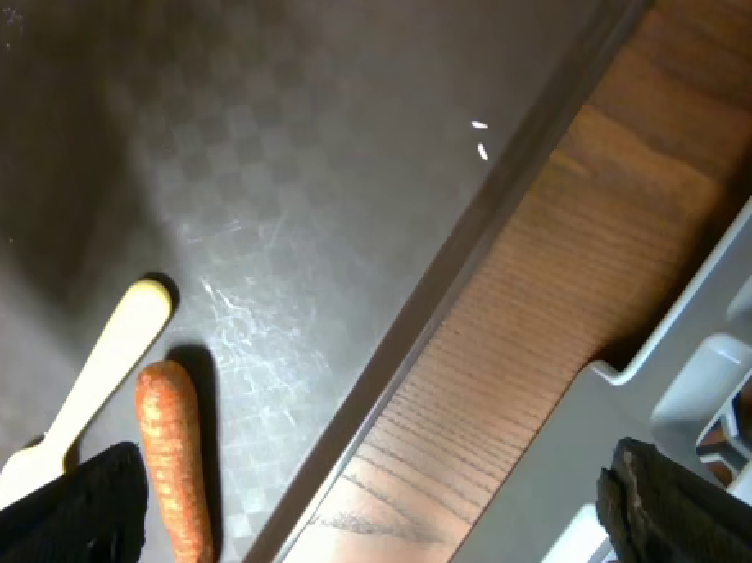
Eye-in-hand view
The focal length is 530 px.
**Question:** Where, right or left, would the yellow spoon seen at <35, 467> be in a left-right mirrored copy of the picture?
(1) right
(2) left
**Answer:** 1

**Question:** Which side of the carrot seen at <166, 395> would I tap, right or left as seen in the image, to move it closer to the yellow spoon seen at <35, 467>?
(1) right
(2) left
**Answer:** 1

